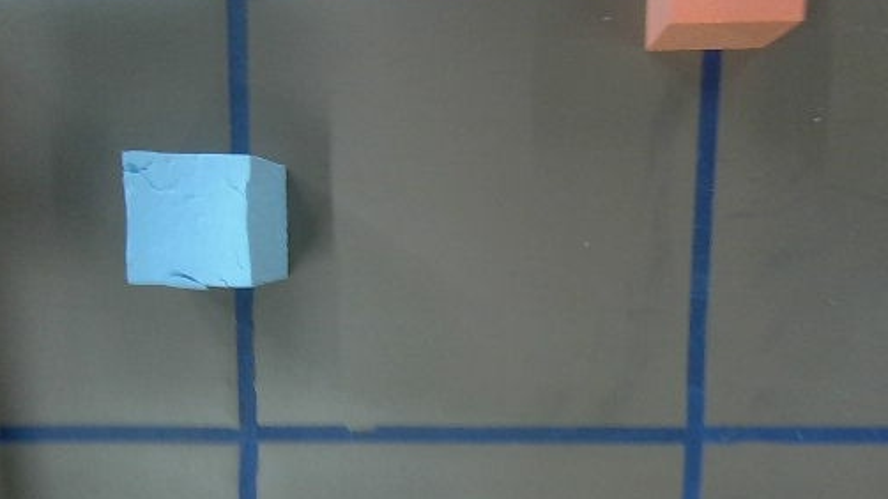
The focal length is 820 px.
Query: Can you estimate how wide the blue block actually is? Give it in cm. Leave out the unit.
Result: 7.5
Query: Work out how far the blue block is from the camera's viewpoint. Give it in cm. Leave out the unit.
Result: 37.6
